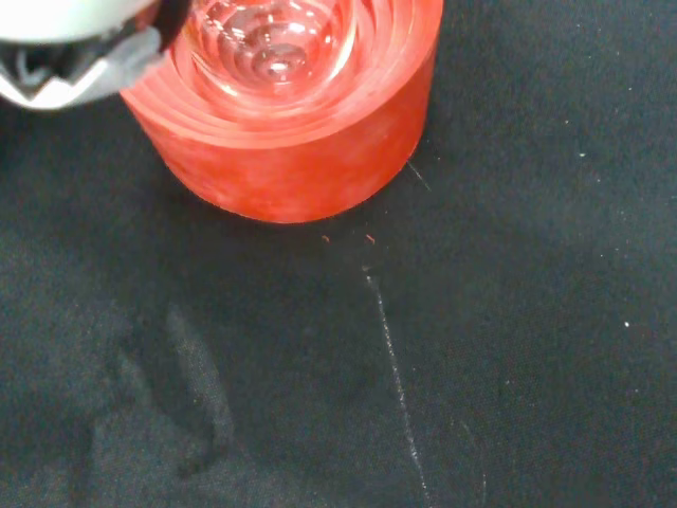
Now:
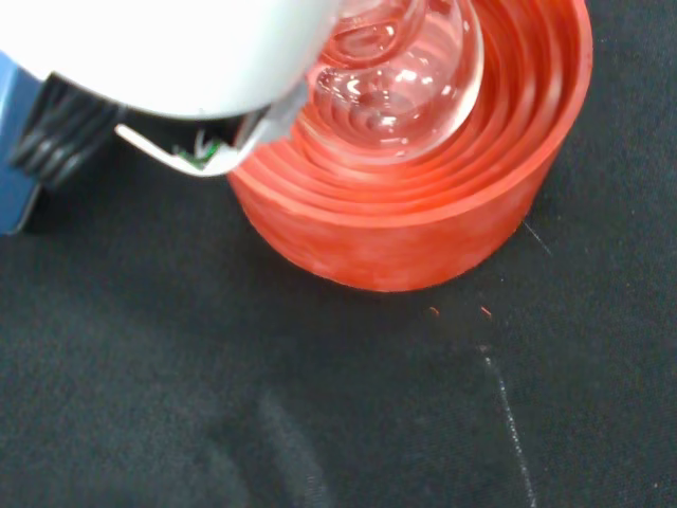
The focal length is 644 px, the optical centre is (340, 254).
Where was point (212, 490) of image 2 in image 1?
[121, 391]
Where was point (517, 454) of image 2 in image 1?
[390, 357]
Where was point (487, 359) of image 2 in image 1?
[368, 277]
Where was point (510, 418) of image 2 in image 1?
[385, 327]
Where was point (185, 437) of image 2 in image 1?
[99, 347]
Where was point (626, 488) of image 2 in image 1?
[481, 384]
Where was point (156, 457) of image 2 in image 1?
[71, 364]
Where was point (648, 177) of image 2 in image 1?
[517, 124]
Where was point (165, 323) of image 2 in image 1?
[84, 249]
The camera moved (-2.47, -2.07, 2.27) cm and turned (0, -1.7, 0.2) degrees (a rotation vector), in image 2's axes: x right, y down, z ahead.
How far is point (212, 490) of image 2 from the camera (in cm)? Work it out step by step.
Match in image 1: (121, 391)
Lens distortion: small
Without the rotation = (121, 391) rotated by (0, 1.7, -0.2) degrees = (143, 390)
Parallax in y = 390 − 490 = -100 px
Pixels from centre = 390 − 254 = 136 px
Depth = (focal length × move down − pixels from centre × move ahead) / parallax = (644 × (-2.07) − 136 × 2.27) / (-100) = (-1333.08 − 308.72) / (-100) = -1641.8 / (-100) = 16.4 cm
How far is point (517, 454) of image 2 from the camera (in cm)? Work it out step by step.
Match in image 1: (390, 357)
Lens distortion: small
Without the rotation = (390, 357) rotated by (0, 1.7, -0.2) degrees = (410, 357)
Parallax in x = 410 − 517 = -107 px
Pixels from centre = 410 − 340 = 70 px
Depth = (focal length × move right − pixels from centre × move ahead) / parallax = (644 × (-2.47) − 70 × 2.27) / (-107) = (-1590.68 − 158.9) / (-107) = -1749.58 / (-107) = 16.4 cm
